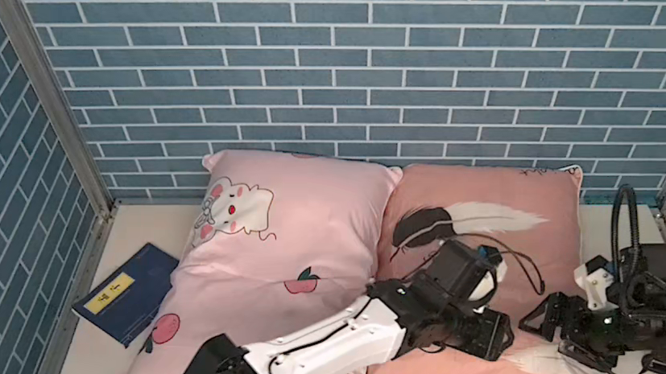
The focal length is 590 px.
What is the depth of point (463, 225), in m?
1.091
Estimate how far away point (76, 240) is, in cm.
117.1
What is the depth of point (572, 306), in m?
0.784
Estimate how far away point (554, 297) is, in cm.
80.4
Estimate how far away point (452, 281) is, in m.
0.692
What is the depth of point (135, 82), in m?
1.054
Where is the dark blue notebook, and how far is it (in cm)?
(126, 304), 106.1 cm
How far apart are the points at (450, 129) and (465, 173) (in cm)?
9.5
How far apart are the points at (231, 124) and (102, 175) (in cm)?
31.1
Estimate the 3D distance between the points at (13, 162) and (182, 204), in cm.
34.6
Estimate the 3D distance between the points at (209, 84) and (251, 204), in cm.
23.0
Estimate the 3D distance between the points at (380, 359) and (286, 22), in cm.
61.5
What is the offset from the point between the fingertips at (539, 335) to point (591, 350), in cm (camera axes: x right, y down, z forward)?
4.0, 0.6, -9.6
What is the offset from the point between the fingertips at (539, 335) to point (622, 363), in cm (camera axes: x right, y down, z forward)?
13.1, 4.6, 2.1
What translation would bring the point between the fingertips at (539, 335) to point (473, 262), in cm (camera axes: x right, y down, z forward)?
-13.3, -11.1, -18.3
